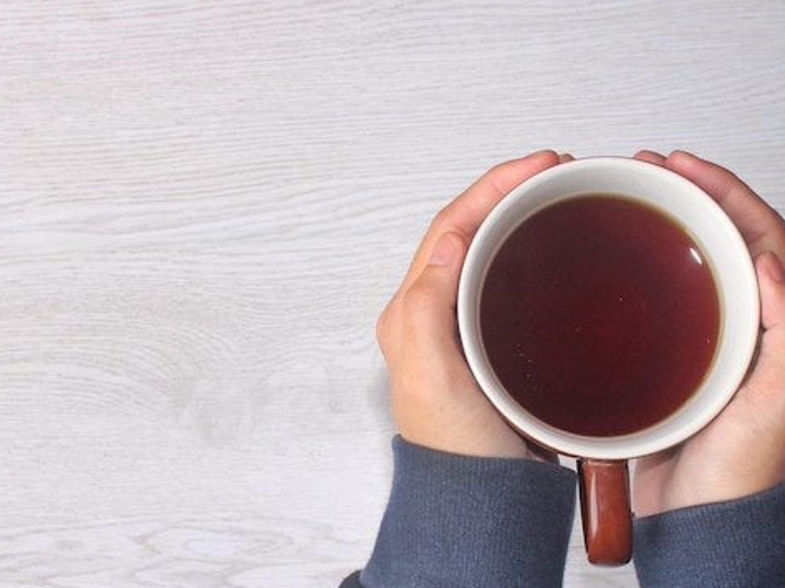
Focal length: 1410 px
### Guess how far the knit cuff located at [737, 573] is from the lens. A rough figure will do. Tell me briefly.
It's about 48 centimeters away.

### Tell me: the white ceramic mug located at [729, 300] or the point at [274, 67], which is nearer the camera? Tell me briefly.
The nearer one is the white ceramic mug located at [729, 300].

### The point at [110, 156] closer than 40 centimeters to the lens?
No.

